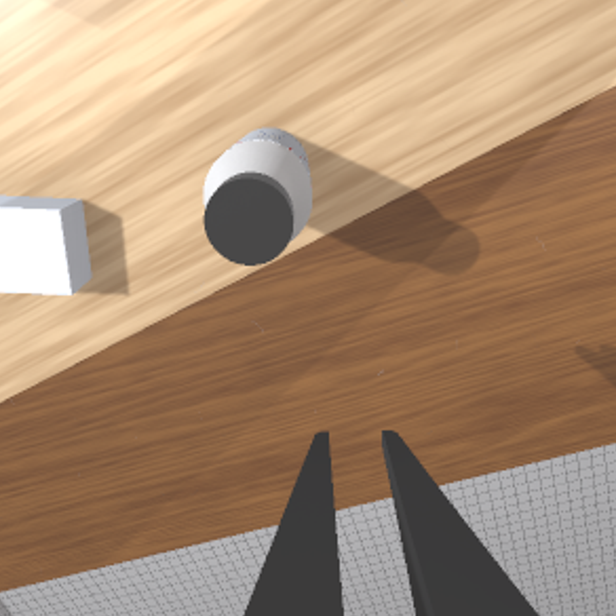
Measured from the fingertips, the spot at <190, 83> is 22.0 centimetres away.
To center the bottle on the tool axis, the gripper moves 2.7 centimetres to the left and 4.2 centimetres up.
Centering the tool tip on the spot at <355, 273> calls for a sideways translation of 2.1 centimetres to the right.
Relative to the end effector, the spot at <20, 45> falls on the left.
The tool-frame vertical offset from the gripper line to the spot at <20, 45> comes out to 10.1 centimetres up.
Looking down the gripper's axis, the fingertips are behind the bottle by 6.5 centimetres.
